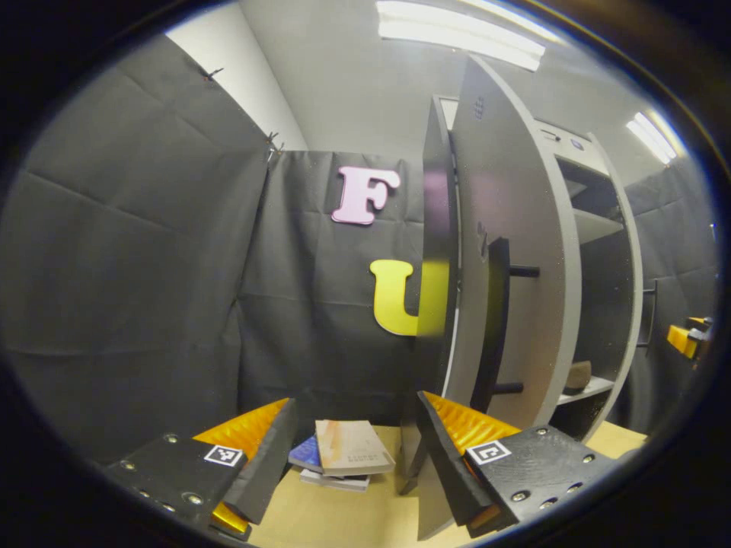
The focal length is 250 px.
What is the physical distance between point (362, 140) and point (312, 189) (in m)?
2.001

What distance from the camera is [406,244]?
3.436ft

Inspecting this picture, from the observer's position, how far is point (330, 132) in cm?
238.3

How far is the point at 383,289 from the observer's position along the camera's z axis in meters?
0.969

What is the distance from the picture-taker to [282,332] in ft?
2.865

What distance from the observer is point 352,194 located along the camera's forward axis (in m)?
1.085

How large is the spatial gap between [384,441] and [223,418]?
60.4 cm

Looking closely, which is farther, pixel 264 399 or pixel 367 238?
pixel 367 238

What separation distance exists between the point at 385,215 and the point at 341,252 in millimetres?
286

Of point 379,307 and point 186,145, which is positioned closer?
point 186,145

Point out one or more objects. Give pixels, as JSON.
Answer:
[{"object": "brown shoe", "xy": [576, 376]}]

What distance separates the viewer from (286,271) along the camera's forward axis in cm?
94.4

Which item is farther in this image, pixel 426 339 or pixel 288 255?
pixel 288 255

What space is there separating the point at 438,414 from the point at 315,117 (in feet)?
9.570

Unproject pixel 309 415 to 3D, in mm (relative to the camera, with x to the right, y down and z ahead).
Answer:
(-212, 641, 803)

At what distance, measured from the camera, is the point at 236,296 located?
0.868 m

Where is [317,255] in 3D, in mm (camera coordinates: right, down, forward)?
(-195, -88, 985)

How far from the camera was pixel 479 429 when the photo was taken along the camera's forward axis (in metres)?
0.083
